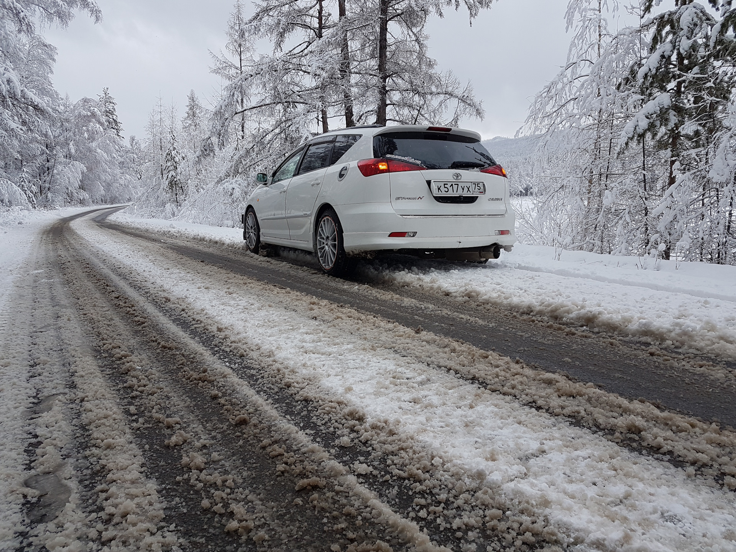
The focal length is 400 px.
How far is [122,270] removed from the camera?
209 inches

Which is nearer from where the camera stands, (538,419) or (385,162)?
(538,419)

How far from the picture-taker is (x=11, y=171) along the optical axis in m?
32.1

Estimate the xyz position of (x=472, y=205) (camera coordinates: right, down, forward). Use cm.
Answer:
(116, -78, 443)

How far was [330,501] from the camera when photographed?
119 cm

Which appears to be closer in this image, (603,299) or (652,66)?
(603,299)

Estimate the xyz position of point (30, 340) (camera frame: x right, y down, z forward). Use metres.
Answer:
(-2.21, 0.42, 2.61)

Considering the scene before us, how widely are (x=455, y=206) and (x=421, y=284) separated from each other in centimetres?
93

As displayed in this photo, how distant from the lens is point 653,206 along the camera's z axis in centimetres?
727

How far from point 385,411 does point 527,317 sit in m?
1.85

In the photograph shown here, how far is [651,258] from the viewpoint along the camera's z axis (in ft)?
17.8

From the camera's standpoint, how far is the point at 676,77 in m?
6.31

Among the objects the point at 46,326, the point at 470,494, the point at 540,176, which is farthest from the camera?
the point at 540,176

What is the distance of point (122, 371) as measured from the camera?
2123 mm

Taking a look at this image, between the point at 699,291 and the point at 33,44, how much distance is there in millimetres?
37898

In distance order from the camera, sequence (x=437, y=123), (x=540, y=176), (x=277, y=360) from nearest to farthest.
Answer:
(x=277, y=360)
(x=540, y=176)
(x=437, y=123)

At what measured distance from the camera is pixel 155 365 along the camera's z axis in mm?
2209

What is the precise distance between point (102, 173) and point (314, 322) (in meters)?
53.9

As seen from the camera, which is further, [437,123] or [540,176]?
[437,123]

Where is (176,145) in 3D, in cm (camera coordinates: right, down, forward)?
(-1618, -1098, 3366)

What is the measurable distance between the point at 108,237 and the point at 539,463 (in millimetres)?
11969

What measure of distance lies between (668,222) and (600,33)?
4.17m

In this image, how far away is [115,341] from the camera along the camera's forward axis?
2594mm
